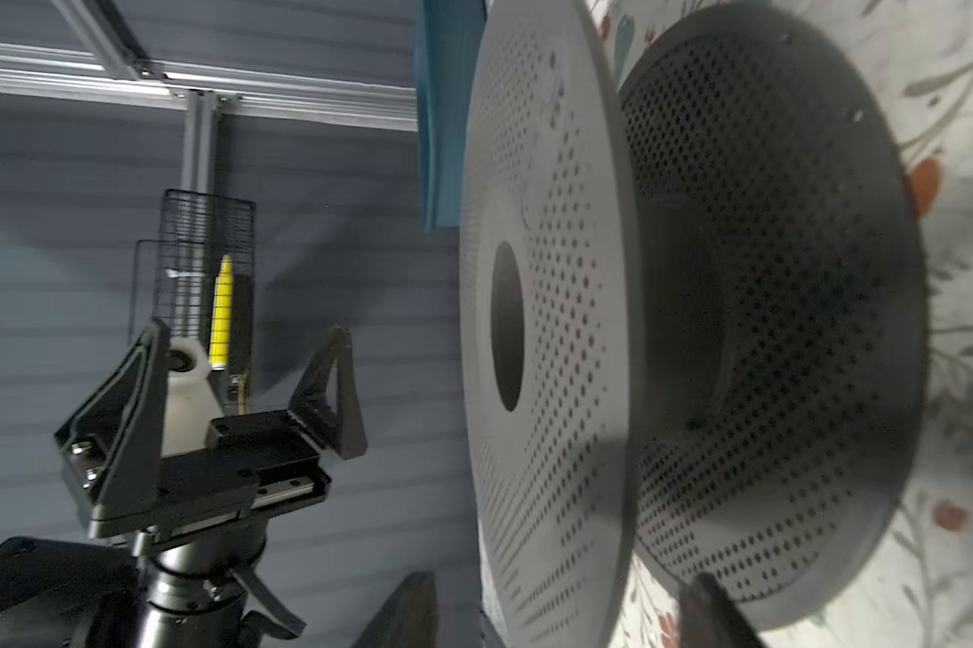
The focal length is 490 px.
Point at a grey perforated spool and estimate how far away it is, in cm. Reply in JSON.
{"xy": [758, 139], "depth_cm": 13.7}
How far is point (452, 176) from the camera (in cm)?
46.5
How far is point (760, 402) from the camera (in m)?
0.14
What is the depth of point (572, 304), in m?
0.10
